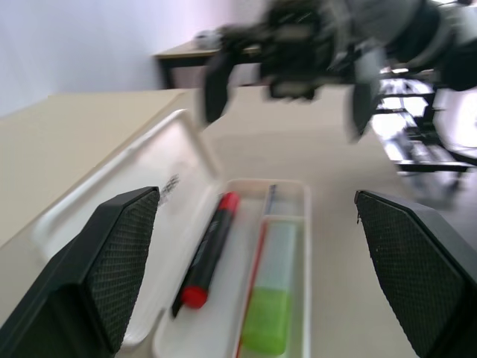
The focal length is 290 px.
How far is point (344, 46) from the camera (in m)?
0.209
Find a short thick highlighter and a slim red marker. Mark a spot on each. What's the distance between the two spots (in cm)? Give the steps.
Short thick highlighter: at (273, 295), depth: about 21.8 cm
Slim red marker: at (207, 251), depth: about 25.8 cm
Gap across the image: about 5.8 cm
Depth gap = 25.8 - 21.8 = 4.0 cm
Total distance = sqrt(gap across the image^2 + depth gap^2) = sqrt(5.8^2 + 4.0^2) = 7.0 cm
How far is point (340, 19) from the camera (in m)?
0.205
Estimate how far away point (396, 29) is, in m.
0.271
